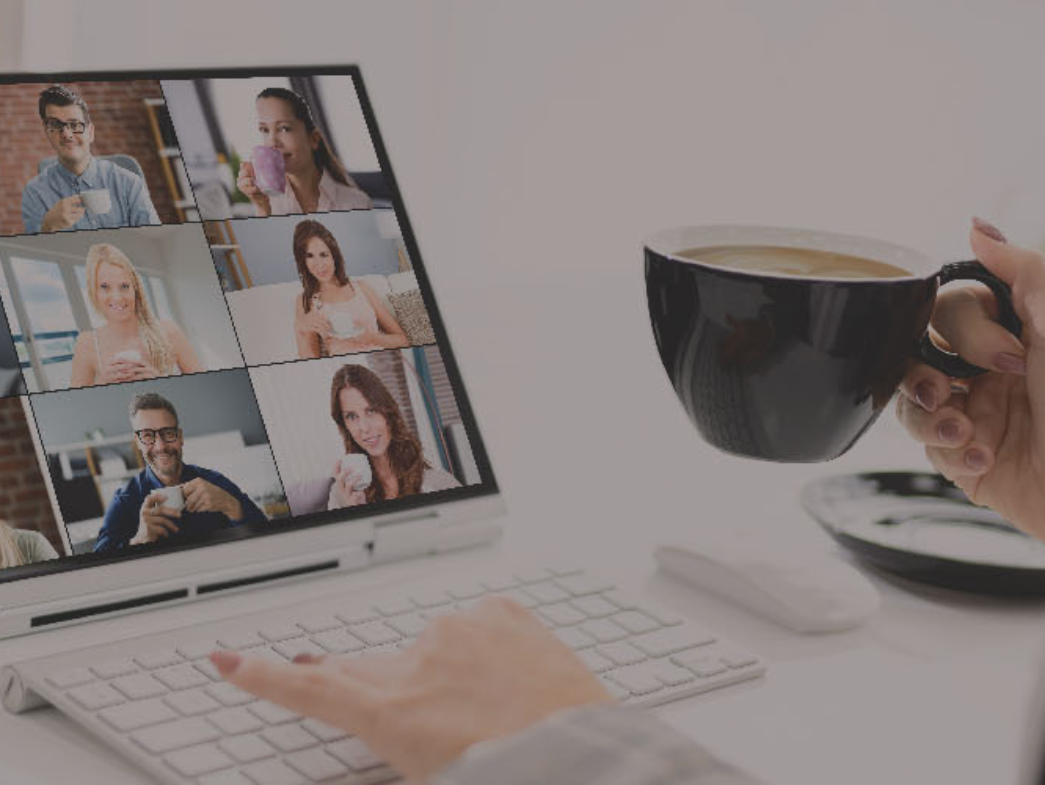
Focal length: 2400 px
Need the farther of the computer mouse @ (775, 581) and the black coffee cup @ (794, 338) from the camera. -> The computer mouse
I need to know which of the spot at pixel (881, 317) and the spot at pixel (214, 396) is farther from the camera. -> The spot at pixel (214, 396)
Taking 400 millimeters as the threshold, is the laptop @ (58, 354) beyond it from the camera? Reply YES or NO. -> YES
Estimate how far the black saucer @ (932, 534) lies from the laptop @ (58, 354) in the physical scene. No need to be exact. -> 366 millimeters
How far away from the viewer does the black saucer @ (932, 534) sit? No need to be exact. -> 964 millimeters
Let me know the depth of the spot at pixel (1031, 418). No need to be exact. -> 911 millimeters
